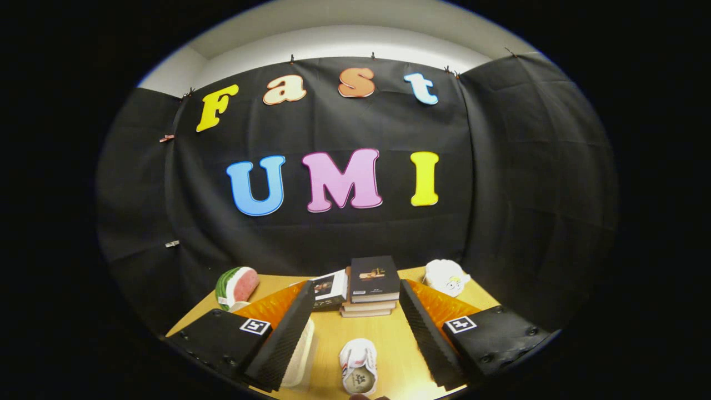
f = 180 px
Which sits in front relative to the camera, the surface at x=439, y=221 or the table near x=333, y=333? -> table near x=333, y=333
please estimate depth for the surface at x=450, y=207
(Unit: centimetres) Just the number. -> 95.1
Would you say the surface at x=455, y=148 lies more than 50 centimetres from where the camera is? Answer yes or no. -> Yes.
